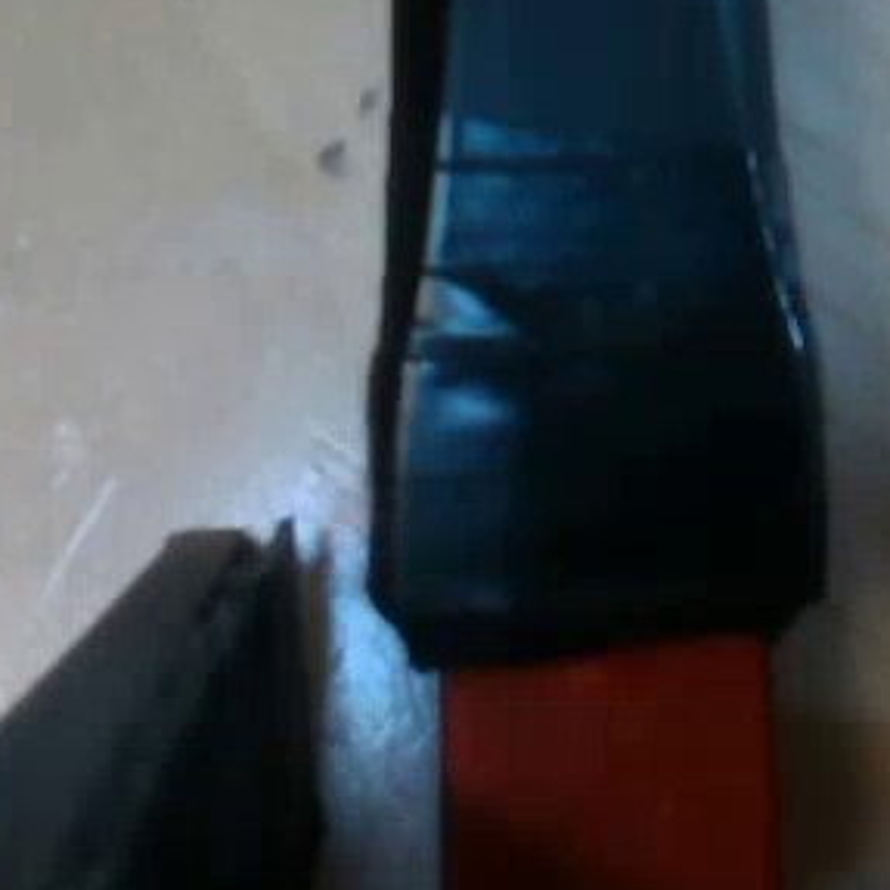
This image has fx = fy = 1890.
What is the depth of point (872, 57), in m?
0.133
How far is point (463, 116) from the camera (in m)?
0.101
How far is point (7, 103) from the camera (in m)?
0.130
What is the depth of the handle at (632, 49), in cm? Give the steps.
Physical size ≈ 2.0 cm
Endpoints: (392, 49), (764, 49)
Apparent size = 764 - 392 = 372 px
Distance = focal length * physical size / apparent size = 1890 * 2.0 / 372 = 10.2 cm
